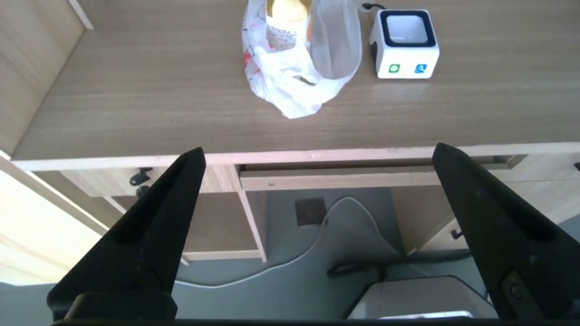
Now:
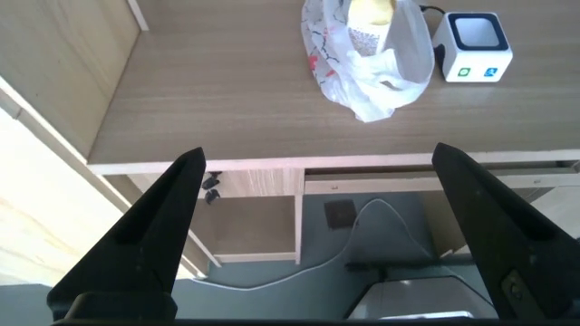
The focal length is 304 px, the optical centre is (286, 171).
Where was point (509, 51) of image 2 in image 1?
[436, 47]
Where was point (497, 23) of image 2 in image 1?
[428, 20]
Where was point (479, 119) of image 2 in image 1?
[406, 115]
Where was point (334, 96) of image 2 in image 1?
[260, 93]
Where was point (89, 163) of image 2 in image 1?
[13, 159]
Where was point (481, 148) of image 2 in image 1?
[403, 144]
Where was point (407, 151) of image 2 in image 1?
[328, 147]
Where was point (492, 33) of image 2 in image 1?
[422, 29]
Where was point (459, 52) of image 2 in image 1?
[386, 49]
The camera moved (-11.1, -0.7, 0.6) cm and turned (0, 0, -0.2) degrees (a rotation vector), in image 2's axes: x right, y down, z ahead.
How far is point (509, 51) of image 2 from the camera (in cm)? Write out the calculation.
Same point in image 1: (436, 47)
Lens distortion: small
Without the rotation = (436, 47) rotated by (0, 0, 0.2) degrees = (436, 48)
Shift in x = 436 - 509 = -73 px
Pixels from centre = 436 - 286 = 150 px
Depth = (focal length * move right - pixels from centre * move ahead) / shift = (304 * (-11.1) - 150 * 0.6) / (-73) = (-3374.4 - 90) / (-73) = -3464.4 / (-73) = 47.5 cm
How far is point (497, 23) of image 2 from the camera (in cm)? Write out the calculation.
Same point in image 1: (428, 20)
Lens distortion: small
Without the rotation = (428, 20) rotated by (0, 0, 0.2) degrees = (429, 20)
Shift in x = 429 - 497 = -68 px
Pixels from centre = 429 - 286 = 143 px
Depth = (focal length * move right - pixels from centre * move ahead) / shift = (304 * (-11.1) - 143 * 0.6) / (-68) = (-3374.4 - 85.8) / (-68) = -3460.2 / (-68) = 50.9 cm
